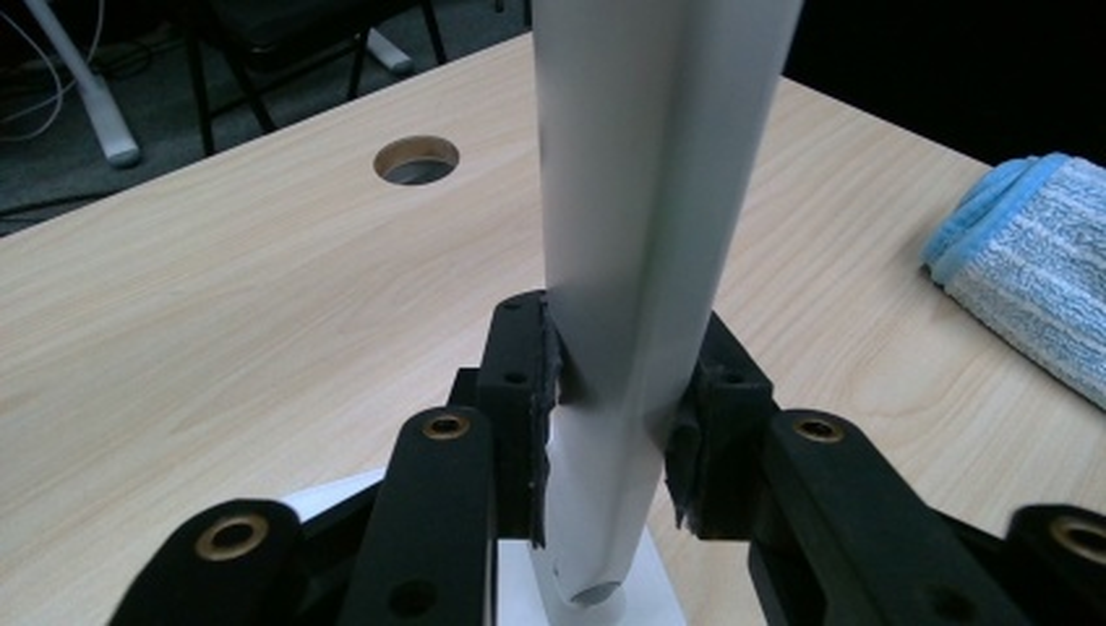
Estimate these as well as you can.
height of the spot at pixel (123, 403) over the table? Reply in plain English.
Its height is 0.0 centimeters.
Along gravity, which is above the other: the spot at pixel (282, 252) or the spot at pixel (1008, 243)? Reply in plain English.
It's the spot at pixel (1008, 243).
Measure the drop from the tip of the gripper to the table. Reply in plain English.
The drop is 10.5 centimeters.
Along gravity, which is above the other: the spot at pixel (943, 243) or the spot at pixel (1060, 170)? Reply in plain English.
It's the spot at pixel (1060, 170).
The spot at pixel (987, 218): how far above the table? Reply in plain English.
It's 4.5 centimeters up.
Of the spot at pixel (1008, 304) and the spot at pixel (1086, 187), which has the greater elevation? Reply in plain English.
It's the spot at pixel (1086, 187).
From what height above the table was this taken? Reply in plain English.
It's 19.6 centimeters up.
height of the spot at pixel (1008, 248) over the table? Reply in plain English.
It's 4.0 centimeters up.
